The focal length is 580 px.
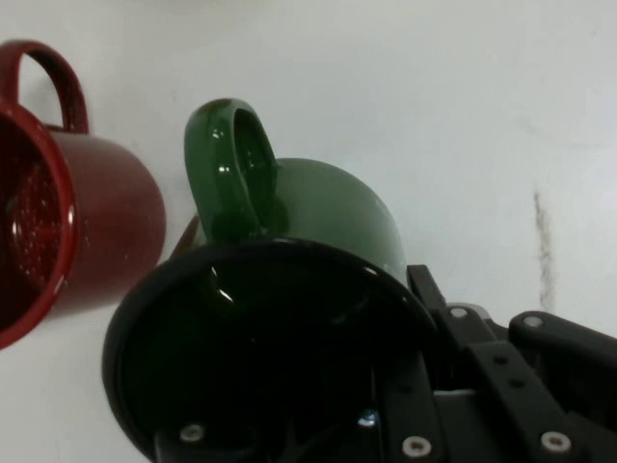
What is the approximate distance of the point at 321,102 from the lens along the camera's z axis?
0.896ft

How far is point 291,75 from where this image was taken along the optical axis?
27.5 centimetres

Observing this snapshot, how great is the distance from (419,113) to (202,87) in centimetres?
10.4

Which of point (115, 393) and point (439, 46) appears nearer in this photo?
point (115, 393)

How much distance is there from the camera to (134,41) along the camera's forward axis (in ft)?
0.948

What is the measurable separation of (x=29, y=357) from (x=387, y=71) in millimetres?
223

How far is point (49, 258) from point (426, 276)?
0.194 meters

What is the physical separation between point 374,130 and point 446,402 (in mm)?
174

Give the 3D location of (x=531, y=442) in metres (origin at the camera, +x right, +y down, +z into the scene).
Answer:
(0.035, 0.034, 0.093)

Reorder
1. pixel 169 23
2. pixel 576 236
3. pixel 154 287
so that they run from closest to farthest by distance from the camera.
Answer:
pixel 154 287 → pixel 576 236 → pixel 169 23

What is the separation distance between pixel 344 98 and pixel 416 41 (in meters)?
0.041

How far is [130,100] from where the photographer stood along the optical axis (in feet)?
0.946

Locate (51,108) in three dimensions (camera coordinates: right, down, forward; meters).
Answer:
(-0.128, -0.061, 0.292)

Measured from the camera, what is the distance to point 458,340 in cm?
13.6

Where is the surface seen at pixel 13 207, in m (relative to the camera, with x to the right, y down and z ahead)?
(-0.145, -0.011, 0.288)

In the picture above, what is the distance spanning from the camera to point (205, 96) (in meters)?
0.282

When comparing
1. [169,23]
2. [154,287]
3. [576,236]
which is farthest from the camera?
[169,23]

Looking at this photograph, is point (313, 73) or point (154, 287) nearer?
point (154, 287)

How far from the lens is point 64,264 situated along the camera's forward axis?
198 millimetres

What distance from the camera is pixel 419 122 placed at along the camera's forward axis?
0.266 meters

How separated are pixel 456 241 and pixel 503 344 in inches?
5.57

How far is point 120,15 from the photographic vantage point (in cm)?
29.0
